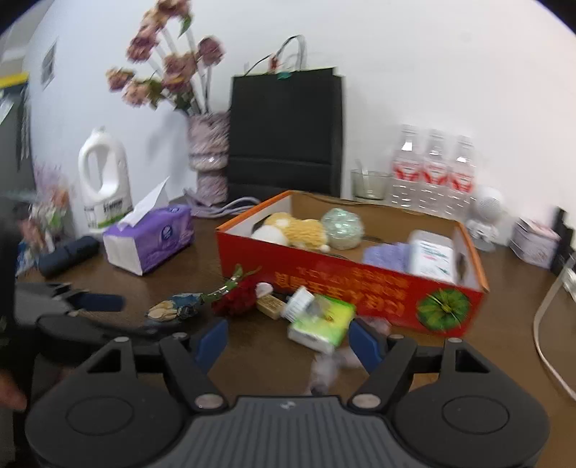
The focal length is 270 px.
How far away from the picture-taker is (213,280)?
0.361 metres

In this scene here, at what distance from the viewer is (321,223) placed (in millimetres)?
423

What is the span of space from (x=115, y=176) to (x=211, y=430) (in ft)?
1.905

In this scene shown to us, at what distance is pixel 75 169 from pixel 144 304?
1470mm

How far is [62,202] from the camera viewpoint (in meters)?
1.268

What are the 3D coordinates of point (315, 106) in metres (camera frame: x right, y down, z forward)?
(0.051, -0.299, 0.460)

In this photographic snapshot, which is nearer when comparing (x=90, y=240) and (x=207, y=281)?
(x=207, y=281)

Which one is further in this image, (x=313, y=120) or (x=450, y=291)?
(x=313, y=120)

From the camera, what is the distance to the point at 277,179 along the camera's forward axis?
561 millimetres

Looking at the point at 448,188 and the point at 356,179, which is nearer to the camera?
the point at 448,188

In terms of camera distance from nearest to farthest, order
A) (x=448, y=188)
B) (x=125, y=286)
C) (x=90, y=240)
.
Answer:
(x=125, y=286) → (x=90, y=240) → (x=448, y=188)

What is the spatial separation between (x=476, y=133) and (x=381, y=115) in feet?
0.733

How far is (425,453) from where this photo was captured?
3.7 cm

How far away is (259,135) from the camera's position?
0.534 m

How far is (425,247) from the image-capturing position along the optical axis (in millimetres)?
319

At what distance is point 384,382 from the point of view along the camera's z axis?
64 mm

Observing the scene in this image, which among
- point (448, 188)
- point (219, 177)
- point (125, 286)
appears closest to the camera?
point (125, 286)

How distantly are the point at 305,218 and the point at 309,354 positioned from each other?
12.57 inches

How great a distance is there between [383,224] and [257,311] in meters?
0.283

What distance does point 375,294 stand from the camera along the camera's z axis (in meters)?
0.273

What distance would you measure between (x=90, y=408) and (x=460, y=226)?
1.550ft

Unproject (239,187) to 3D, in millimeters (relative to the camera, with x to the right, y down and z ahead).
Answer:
(-115, -167, 601)

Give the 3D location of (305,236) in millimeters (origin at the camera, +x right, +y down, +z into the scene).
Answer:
(24, -34, 393)
